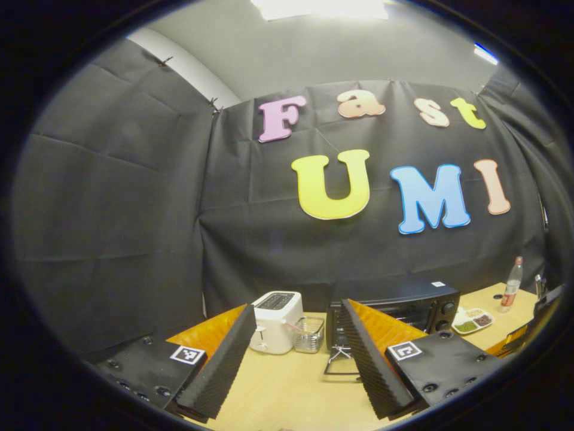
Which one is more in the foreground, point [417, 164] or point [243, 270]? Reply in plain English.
Point [417, 164] is in front.
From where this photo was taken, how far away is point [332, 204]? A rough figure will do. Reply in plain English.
Its depth is about 78 cm.
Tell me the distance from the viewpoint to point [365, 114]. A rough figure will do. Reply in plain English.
Around 81 cm.
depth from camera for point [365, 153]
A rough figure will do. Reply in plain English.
Point [365, 153] sits about 76 cm away.
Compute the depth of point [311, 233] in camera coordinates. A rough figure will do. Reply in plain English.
Roughly 79 cm.
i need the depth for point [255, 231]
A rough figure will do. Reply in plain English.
Depth: 86 cm.
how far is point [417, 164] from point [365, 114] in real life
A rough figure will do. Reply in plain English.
Around 41 cm.
